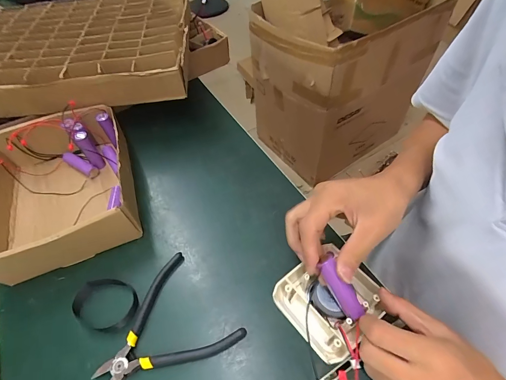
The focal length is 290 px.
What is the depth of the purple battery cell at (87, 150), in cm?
44.7
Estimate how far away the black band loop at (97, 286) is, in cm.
33.1
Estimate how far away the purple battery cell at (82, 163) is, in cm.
46.1
